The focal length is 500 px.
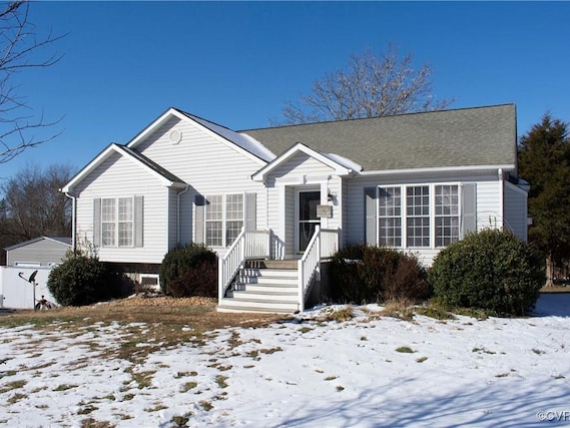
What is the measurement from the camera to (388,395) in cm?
619

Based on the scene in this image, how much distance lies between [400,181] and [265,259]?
14.8 feet

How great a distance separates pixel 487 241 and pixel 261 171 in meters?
6.67

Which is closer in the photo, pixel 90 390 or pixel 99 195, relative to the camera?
pixel 90 390

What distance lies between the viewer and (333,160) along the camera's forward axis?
1445cm

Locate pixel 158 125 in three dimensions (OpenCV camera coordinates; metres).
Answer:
(-4.48, -3.13, 17.83)

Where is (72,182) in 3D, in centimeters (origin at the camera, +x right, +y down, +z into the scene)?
(-760, -111, 1797)

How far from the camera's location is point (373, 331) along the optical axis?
962 cm

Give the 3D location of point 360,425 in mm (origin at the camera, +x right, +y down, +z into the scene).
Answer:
(767, 2158, 5163)

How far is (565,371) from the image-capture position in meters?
7.20

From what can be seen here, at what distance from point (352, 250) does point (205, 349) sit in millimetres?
6258

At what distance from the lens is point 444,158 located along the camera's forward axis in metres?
14.1

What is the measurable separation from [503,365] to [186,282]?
33.0 feet

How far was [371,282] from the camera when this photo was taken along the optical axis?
12.9 meters

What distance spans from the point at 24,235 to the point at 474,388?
47746 mm

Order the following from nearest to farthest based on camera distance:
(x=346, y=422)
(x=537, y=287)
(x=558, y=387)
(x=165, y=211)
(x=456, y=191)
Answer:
(x=346, y=422) < (x=558, y=387) < (x=537, y=287) < (x=456, y=191) < (x=165, y=211)

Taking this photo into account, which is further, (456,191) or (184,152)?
(184,152)

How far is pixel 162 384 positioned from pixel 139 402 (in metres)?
0.66

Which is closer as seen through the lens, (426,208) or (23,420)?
(23,420)

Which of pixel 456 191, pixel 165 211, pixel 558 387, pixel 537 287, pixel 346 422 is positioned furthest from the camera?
pixel 165 211

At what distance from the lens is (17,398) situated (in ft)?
20.9

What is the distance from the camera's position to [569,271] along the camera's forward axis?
1151 inches

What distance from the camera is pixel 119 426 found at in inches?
210
